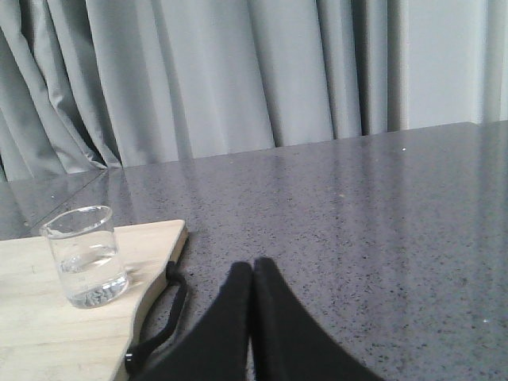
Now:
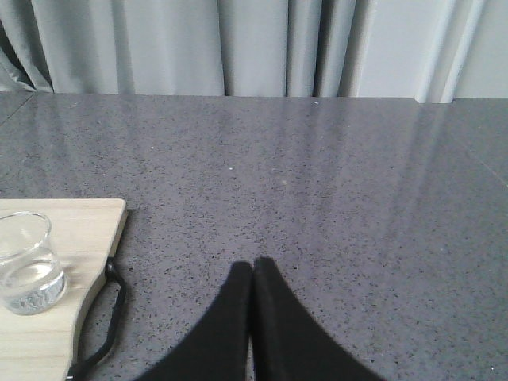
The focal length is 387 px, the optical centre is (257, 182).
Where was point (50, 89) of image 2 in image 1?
[119, 164]
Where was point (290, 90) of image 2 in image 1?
[339, 134]
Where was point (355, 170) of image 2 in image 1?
[417, 178]
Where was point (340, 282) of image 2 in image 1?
[419, 264]
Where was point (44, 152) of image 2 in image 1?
[113, 204]
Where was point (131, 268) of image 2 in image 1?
[192, 274]
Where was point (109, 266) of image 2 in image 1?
[170, 268]
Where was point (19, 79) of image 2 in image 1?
[93, 159]
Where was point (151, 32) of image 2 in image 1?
[203, 102]
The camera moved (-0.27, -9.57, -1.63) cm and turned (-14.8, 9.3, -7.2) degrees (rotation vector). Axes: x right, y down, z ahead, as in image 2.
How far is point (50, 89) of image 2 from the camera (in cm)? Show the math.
Same point in image 1: (119, 164)
Lens distortion: small
With the camera's turn undone = (119, 164) rotated by (14.8, -9.3, 7.2) degrees = (43, 30)
Disparity in y = 30 - 89 = -59 px
Pixels from centre = 30 - 182 = -152 px
Depth = (focal length * move down - pixels from centre * move ahead) / disparity = (387 * (-9.57) - (-152) * (-1.63)) / (-59) = (-3703.59 - 247.76) / (-59) = -3951.35 / (-59) = 67.0 cm
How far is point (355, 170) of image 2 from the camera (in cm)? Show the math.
Same point in image 1: (417, 178)
Lens distortion: small
With the camera's turn undone = (417, 178) rotated by (14.8, -9.3, 7.2) degrees = (356, 95)
Disparity in y = 95 - 170 = -75 px
Pixels from centre = 95 - 182 = -87 px
Depth = (focal length * move down - pixels from centre * move ahead) / disparity = (387 * (-9.57) - (-87) * (-1.63)) / (-75) = (-3703.59 - 141.81) / (-75) = -3845.4 / (-75) = 51.3 cm
